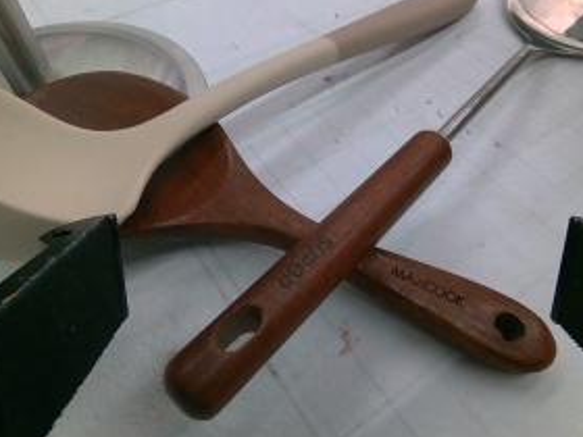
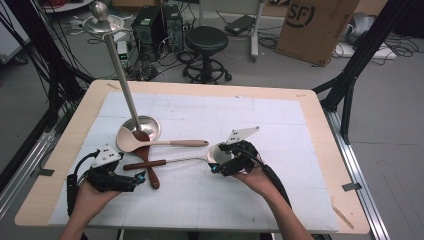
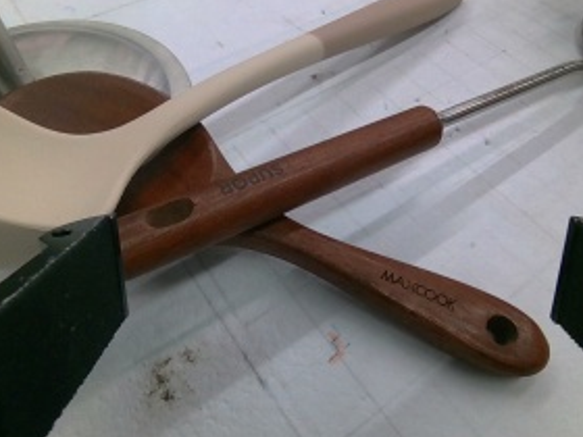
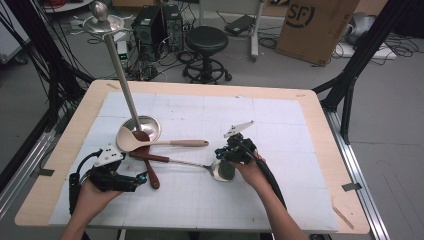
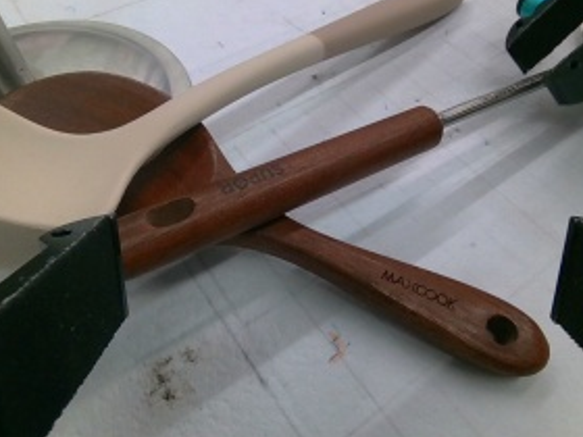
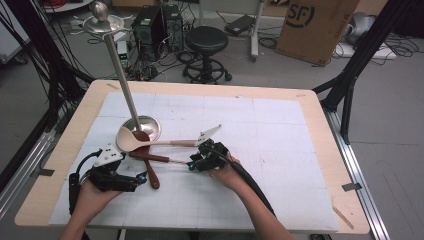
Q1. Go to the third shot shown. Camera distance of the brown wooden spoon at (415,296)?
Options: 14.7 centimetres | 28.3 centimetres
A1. 14.7 centimetres

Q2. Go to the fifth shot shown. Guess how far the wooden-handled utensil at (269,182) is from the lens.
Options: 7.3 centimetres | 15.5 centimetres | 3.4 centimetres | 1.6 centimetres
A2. 15.5 centimetres

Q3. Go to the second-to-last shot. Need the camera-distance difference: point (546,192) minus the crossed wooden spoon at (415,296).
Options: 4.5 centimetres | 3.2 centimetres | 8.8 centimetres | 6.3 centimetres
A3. 4.5 centimetres

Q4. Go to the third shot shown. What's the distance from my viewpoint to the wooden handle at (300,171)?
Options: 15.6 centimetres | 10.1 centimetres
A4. 15.6 centimetres

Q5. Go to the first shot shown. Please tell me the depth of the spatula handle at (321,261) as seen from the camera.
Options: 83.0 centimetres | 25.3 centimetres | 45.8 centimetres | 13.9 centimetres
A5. 13.9 centimetres

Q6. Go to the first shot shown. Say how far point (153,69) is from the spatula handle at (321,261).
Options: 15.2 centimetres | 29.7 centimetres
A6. 15.2 centimetres

